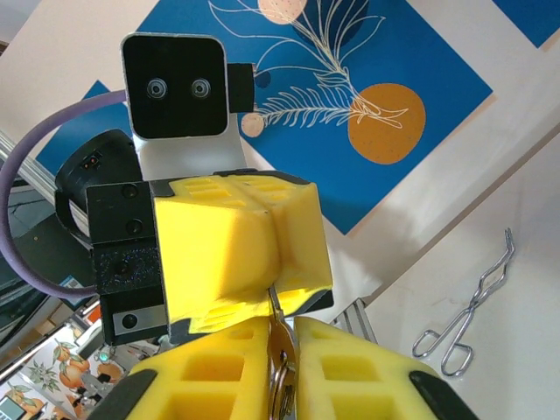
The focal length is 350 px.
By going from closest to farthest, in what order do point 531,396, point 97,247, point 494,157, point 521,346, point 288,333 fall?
point 288,333, point 97,247, point 531,396, point 521,346, point 494,157

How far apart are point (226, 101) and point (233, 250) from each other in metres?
0.099

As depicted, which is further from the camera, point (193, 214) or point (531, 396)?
point (531, 396)

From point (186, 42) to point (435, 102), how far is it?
2.220 feet

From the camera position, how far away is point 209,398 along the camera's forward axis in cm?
6.0

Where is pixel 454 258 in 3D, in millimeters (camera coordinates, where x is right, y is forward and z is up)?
(311, 603, -86)

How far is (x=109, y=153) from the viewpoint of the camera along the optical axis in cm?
21.2

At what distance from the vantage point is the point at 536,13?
0.660 metres

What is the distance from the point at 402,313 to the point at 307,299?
56.2 cm

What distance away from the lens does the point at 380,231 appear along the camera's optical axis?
0.751 meters

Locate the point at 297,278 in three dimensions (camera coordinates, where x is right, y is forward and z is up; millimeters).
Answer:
(5, 87, -17)

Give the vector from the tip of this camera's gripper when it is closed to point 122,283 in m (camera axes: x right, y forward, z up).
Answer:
(-0.066, 0.048, 0.003)

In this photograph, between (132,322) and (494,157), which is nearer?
(132,322)

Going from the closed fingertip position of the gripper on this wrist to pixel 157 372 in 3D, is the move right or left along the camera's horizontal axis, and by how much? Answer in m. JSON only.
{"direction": "left", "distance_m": 0.024}

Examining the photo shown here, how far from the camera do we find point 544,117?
0.693 metres

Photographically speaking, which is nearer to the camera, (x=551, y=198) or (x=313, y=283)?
(x=313, y=283)

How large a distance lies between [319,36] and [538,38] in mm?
427

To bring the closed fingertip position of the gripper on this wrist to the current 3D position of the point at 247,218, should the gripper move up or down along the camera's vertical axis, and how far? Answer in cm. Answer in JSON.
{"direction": "up", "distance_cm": 3.2}

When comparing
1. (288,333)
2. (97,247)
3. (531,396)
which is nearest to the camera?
(288,333)

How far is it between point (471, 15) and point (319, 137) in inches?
14.77

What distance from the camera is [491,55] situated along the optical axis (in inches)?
26.68

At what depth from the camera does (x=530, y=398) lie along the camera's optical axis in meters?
0.329

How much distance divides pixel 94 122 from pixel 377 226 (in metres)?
0.663

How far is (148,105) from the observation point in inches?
5.75

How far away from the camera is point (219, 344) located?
7.4cm

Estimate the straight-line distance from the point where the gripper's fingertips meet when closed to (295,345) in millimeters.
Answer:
21

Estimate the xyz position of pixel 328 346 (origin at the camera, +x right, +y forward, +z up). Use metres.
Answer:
(0.011, 0.074, -0.029)
